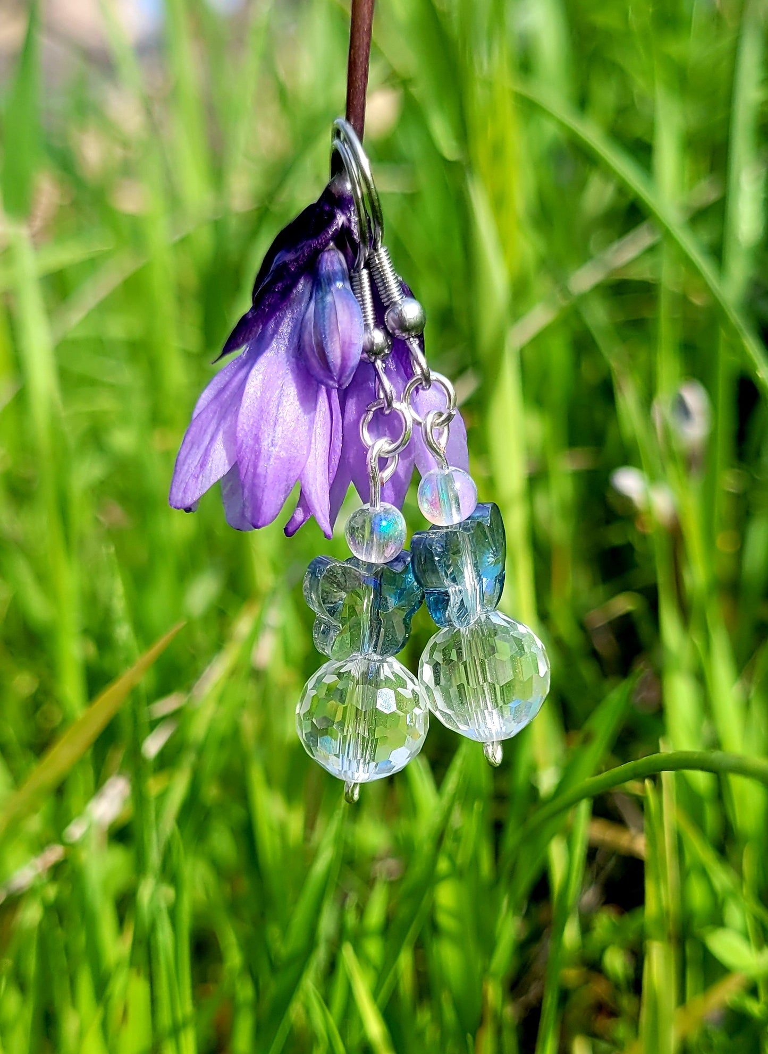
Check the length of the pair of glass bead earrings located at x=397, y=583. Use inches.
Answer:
1.9 in
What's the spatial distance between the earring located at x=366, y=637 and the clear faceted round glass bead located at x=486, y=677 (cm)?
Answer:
1.0 cm
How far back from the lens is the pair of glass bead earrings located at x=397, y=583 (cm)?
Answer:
11.3 cm
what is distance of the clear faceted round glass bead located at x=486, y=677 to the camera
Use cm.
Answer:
10.9 cm
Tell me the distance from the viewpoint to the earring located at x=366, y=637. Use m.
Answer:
0.112 m
